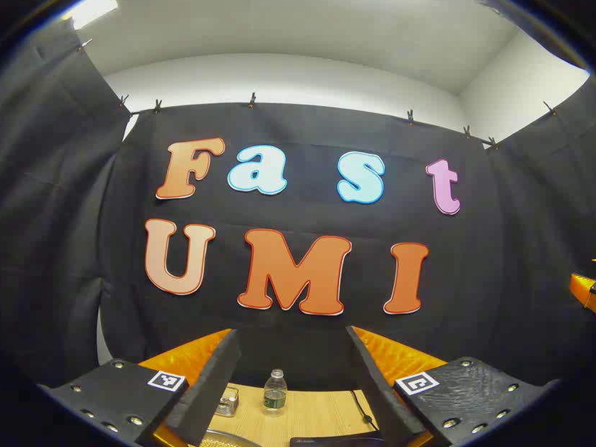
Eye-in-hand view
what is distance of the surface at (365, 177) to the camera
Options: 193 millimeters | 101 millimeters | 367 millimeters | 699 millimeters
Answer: 699 millimeters
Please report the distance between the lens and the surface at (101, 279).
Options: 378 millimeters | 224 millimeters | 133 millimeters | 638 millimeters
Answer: 638 millimeters
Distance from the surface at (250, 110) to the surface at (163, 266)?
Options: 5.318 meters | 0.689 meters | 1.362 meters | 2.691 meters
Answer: 0.689 meters
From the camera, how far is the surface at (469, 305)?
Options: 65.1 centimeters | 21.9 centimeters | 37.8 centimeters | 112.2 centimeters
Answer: 65.1 centimeters
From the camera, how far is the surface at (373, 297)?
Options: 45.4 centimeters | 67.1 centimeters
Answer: 67.1 centimeters
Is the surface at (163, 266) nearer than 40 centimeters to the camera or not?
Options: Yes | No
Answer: No
